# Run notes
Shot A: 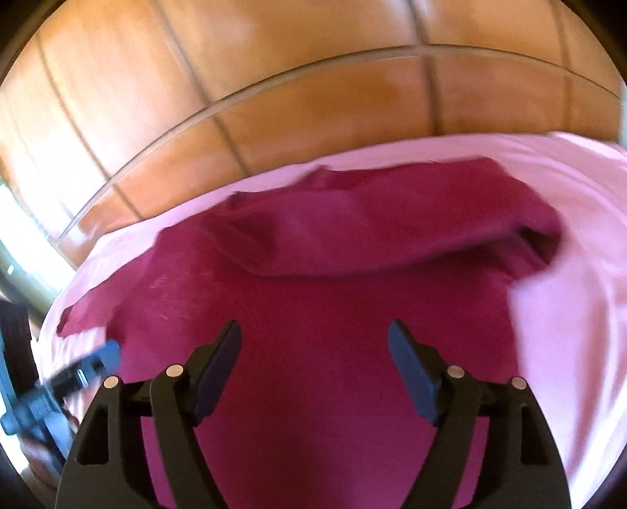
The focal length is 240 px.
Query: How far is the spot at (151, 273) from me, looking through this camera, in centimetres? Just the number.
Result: 28.2
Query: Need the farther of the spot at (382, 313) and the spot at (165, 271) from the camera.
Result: spot at (165, 271)
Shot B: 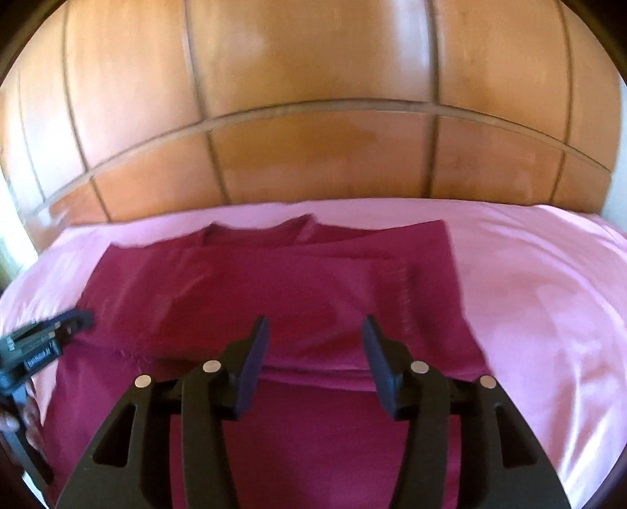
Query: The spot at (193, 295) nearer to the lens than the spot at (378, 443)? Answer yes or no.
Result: no
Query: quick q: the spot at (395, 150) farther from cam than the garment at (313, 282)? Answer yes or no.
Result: yes
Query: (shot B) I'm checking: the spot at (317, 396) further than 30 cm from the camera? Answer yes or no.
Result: no
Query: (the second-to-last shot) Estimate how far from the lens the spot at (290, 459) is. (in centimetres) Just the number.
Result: 10.5
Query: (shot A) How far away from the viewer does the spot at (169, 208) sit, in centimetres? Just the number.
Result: 54.7
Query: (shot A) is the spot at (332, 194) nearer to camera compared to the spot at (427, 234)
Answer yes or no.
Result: no
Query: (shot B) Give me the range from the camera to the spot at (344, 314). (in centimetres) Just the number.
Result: 15.9
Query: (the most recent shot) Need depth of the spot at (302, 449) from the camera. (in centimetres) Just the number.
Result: 11.1
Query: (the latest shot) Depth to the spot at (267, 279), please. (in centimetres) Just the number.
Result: 18.8
